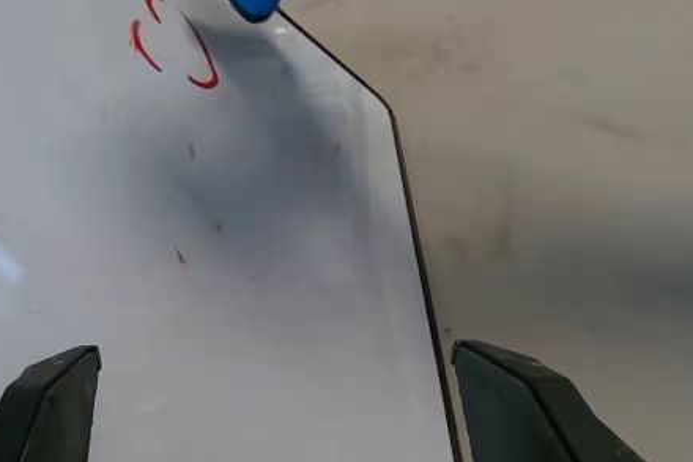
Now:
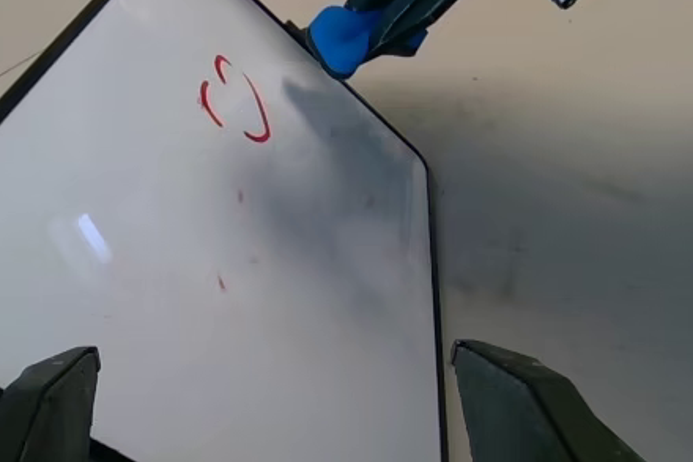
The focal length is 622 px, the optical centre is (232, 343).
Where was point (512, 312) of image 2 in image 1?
[509, 271]
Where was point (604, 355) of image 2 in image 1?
[610, 310]
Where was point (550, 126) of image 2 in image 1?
[531, 70]
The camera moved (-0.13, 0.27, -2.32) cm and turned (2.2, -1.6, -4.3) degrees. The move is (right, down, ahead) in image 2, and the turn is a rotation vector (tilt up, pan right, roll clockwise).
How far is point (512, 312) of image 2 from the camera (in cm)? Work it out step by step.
Same point in image 1: (509, 271)
Lens distortion: small
Corrected for the turn = (509, 271) rotated by (-2.2, 1.6, 4.3) degrees = (533, 316)
Shift in x = 533 - 512 = 21 px
Pixels from centre = 533 - 232 = 301 px
Depth = (focal length · move right - pixels from centre · move ahead) / shift = (622 · (-0.13) - 301 · (-2.32)) / 21 = (-80.86 - (-698.32)) / 21 = 617.46 / 21 = 29.4 cm
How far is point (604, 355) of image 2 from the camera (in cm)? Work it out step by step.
Same point in image 1: (610, 310)
Lens distortion: small
Corrected for the turn = (610, 310) rotated by (-2.2, 1.6, 4.3) degrees = (635, 363)
Shift in x = 635 - 604 = 31 px
Pixels from centre = 635 - 232 = 403 px
Depth = (focal length · move right - pixels from centre · move ahead) / shift = (622 · (-0.13) - 403 · (-2.32)) / 31 = (-80.86 - (-934.96)) / 31 = 854.1 / 31 = 27.6 cm
